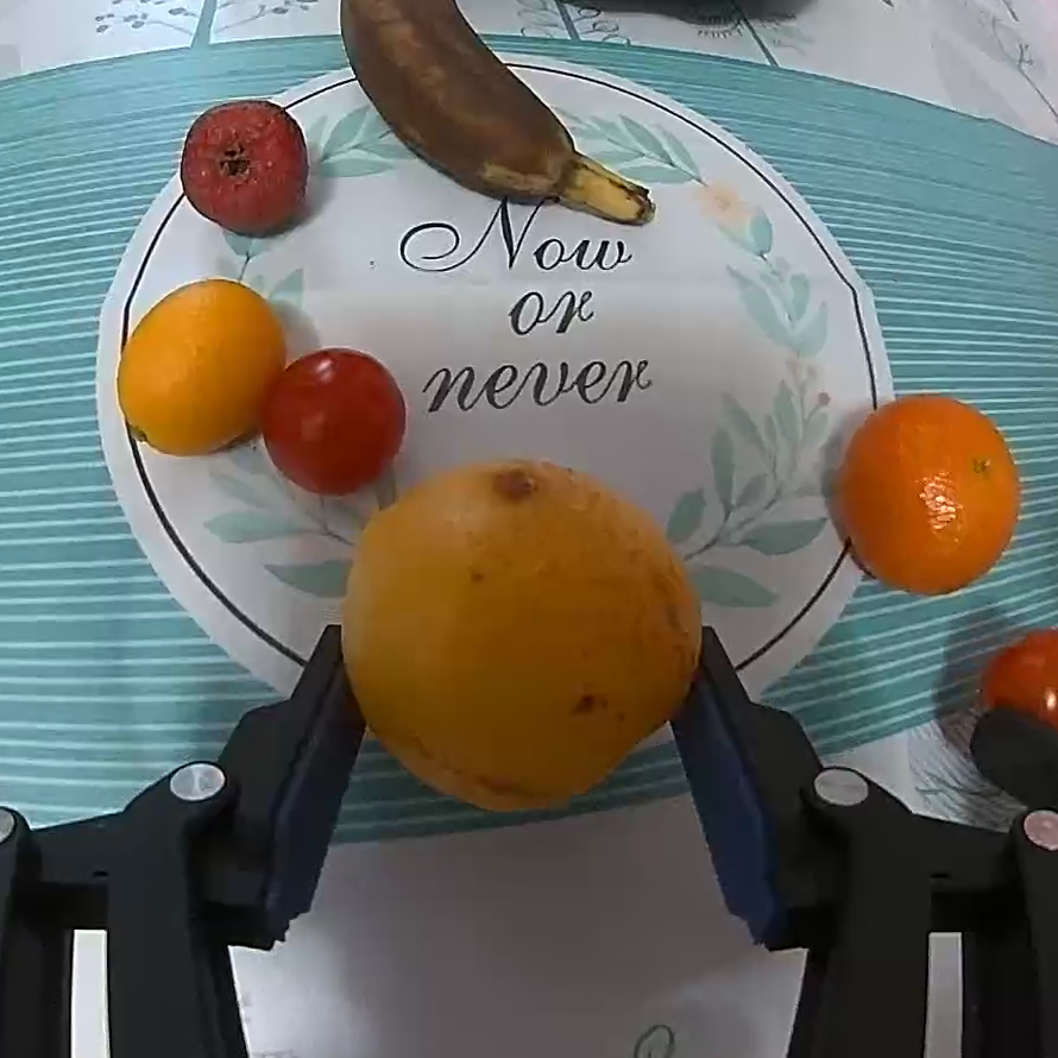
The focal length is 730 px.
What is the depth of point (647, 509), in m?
0.156
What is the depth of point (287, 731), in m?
0.088
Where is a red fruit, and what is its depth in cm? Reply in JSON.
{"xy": [245, 165], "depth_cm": 15.0}
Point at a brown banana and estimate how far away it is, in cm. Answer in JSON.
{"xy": [464, 84], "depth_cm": 16.1}
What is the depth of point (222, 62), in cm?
19.5
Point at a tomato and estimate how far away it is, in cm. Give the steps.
Location: (335, 422)
Edges: (285, 477), (382, 366)
Span in the image = √((382 - 285)² + (477 - 366)²) = 147 px
Physical span ≈ 2.8 cm
Depth = focal length · physical span / span in the image = 730 · 2.8 / 147 = 13.9 cm
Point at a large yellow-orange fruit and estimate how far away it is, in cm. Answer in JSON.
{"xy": [518, 629], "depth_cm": 8.9}
